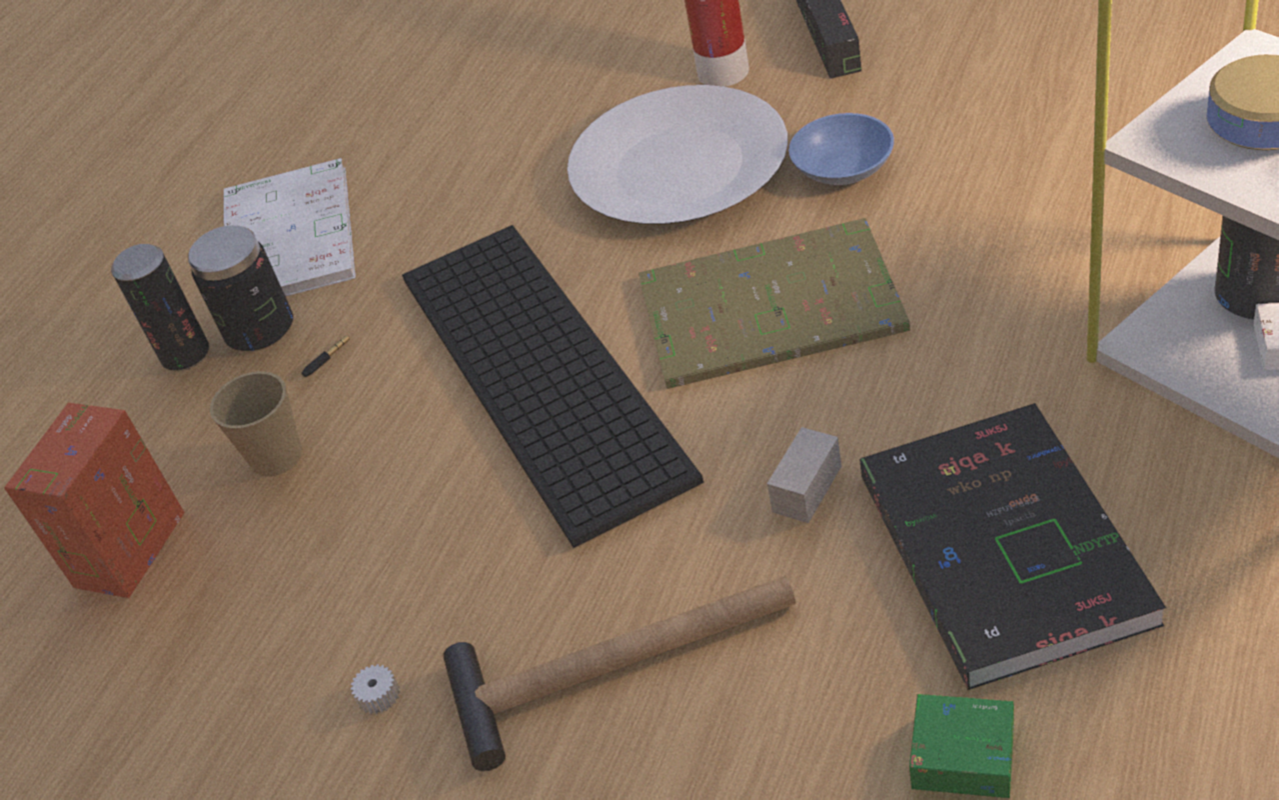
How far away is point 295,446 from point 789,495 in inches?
19.02

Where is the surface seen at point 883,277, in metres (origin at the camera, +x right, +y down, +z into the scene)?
(0.236, -0.118, 1.536)

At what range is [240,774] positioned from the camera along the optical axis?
1.28 metres

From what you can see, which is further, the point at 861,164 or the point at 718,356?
the point at 861,164

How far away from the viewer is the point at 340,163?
1.83 meters

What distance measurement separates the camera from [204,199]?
1850 millimetres

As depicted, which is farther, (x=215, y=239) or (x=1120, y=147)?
(x=215, y=239)

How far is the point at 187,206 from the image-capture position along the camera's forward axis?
1846 millimetres

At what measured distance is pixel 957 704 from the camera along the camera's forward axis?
1171 mm

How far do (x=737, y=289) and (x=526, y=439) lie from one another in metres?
0.27

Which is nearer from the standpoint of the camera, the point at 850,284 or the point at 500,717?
the point at 500,717

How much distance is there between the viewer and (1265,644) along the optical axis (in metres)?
1.20

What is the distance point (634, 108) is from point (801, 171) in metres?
0.24

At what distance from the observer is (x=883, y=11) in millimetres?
1874

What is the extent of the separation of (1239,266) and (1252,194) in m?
0.19

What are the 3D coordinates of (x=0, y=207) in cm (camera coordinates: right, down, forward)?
(-76.9, -23.1, 191.3)

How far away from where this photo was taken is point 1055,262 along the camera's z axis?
1525 millimetres
